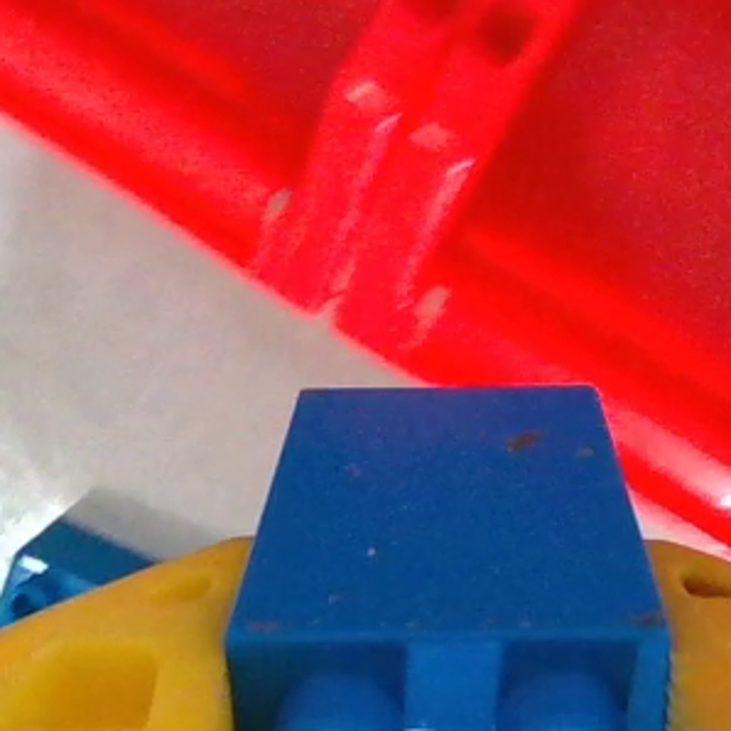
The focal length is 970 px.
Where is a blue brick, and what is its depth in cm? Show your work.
Position in the image: (450, 641)
Edge pixels: (236, 603), (661, 603)
Span in the image = 661 − 236 = 425 px
Real span ≈ 3.1 cm
Depth = focal length × real span / span in the image = 970 × 3.1 / 425 = 7.1 cm
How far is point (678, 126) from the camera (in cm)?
19.2
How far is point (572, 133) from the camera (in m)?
0.19
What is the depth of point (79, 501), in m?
0.21
